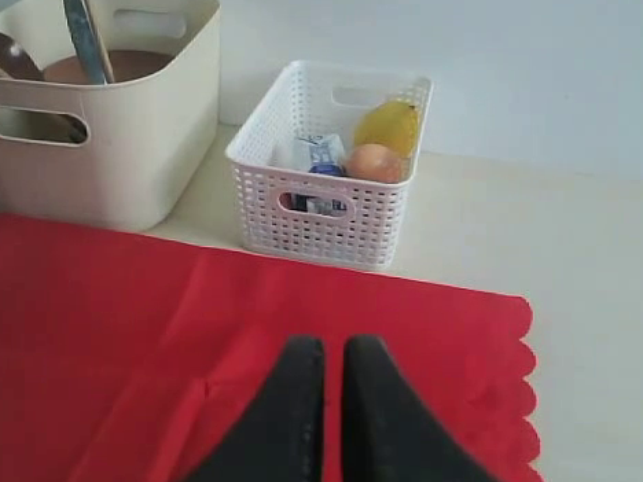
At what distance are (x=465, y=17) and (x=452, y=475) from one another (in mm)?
594

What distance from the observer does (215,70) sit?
653mm

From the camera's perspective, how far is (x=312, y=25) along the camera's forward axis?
2.140 feet

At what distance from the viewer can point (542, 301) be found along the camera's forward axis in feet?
1.721

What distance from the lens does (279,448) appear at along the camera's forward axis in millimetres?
82

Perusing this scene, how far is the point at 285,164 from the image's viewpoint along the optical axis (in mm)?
673

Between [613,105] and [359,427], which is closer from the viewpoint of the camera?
[359,427]

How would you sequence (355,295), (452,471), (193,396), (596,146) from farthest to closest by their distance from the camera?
(596,146), (355,295), (193,396), (452,471)

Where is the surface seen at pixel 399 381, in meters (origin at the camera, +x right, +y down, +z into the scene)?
(0.011, 0.020, 0.100)

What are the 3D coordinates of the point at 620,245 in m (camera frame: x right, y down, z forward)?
(0.258, 0.003, 0.587)

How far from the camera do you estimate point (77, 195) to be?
1.777ft

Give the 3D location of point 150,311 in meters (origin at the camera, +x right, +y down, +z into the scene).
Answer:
(-0.122, 0.050, 0.491)

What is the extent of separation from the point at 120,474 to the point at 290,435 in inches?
13.47

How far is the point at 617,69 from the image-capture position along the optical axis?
1.994 ft

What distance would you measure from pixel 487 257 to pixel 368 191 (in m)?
0.133

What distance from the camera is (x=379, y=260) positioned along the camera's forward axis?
0.542 meters

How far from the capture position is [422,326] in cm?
47.8

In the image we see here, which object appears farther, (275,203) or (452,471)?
(275,203)

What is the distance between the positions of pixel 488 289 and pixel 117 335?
0.914 ft

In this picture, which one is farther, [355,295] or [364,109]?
[364,109]

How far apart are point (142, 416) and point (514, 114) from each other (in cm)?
44.7

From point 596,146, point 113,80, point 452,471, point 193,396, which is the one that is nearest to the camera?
point 452,471

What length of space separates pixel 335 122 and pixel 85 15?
0.850ft
